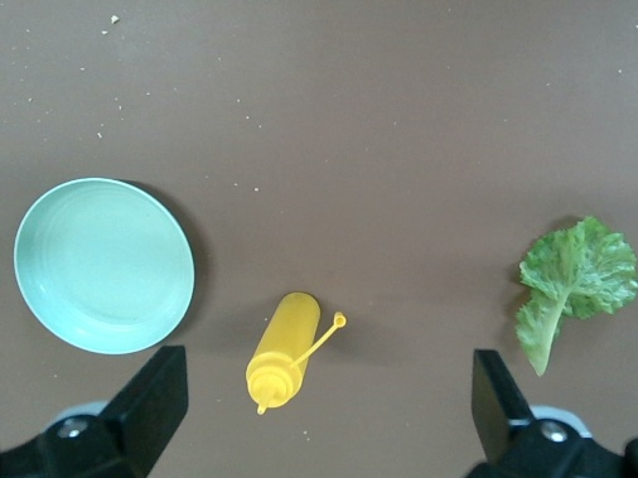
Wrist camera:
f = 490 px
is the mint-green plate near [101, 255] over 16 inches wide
No
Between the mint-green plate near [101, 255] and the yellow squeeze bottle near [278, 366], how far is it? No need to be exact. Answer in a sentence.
distance from the yellow squeeze bottle near [278, 366] to the mint-green plate near [101, 255] is roughly 11 inches
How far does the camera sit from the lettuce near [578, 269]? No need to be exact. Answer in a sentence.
Looking through the camera, the lettuce near [578, 269] is about 20 inches away.
